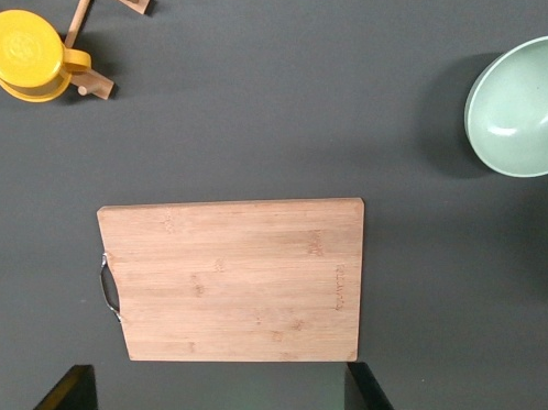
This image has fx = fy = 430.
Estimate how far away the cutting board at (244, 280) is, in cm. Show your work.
Physical size ≈ 32.5 cm
Edge pixels: (114, 280), (360, 280)
Size in pixels = 360 - 114 = 246 px
Distance = focal length * physical size / size in pixels = 430 * 32.5 / 246 = 56.8 cm
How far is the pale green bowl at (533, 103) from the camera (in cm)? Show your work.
Physical size ≈ 13.2 cm
Edge pixels: (530, 41), (530, 176)
Size in pixels = 176 - 41 = 135 px
Distance = focal length * physical size / size in pixels = 430 * 13.2 / 135 = 42.0 cm
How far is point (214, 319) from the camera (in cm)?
58.7
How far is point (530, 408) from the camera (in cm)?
62.1
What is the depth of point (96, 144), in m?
0.515
